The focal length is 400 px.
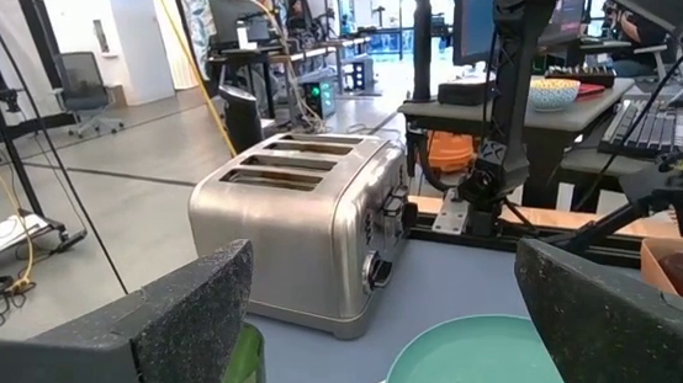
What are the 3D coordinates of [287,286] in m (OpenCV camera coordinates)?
(-0.067, 0.120, 0.504)

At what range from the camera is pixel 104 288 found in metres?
2.206

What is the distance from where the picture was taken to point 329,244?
17.86 inches

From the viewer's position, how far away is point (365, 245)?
0.491m

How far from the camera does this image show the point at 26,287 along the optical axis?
2.264m

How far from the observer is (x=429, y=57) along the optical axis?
1.045 m

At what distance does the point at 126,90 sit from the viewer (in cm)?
574.3

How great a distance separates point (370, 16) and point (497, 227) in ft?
15.235

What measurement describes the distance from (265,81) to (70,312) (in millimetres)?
2840

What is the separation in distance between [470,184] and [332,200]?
0.986 ft

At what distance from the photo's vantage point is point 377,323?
0.526 m

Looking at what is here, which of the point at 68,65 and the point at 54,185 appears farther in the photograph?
the point at 68,65

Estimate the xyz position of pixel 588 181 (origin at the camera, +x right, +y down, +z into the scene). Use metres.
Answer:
(0.505, -0.020, 0.797)

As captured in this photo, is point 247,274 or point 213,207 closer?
point 247,274

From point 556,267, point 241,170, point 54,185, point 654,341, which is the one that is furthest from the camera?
point 54,185

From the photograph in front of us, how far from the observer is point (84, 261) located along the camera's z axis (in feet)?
8.157

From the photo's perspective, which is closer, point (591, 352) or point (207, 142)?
point (591, 352)

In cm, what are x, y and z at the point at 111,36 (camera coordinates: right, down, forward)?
(-309.9, -209.5, 544.8)

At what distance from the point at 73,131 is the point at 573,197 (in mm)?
6070

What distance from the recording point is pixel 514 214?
0.698 m

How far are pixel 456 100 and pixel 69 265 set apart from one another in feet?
8.252

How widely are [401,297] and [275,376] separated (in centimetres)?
20.5

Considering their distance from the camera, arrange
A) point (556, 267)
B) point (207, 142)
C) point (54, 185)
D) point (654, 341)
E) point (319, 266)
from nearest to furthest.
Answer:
point (654, 341), point (556, 267), point (319, 266), point (54, 185), point (207, 142)
